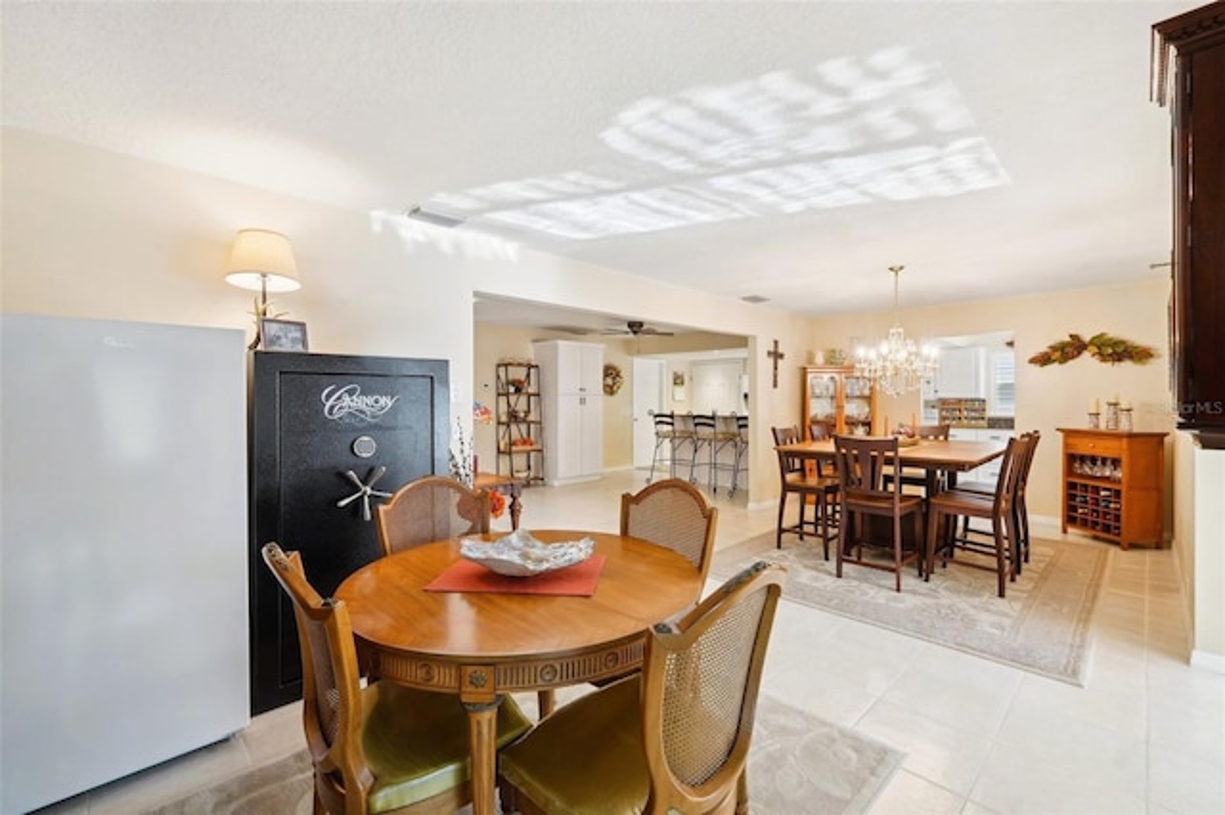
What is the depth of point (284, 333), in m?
2.479
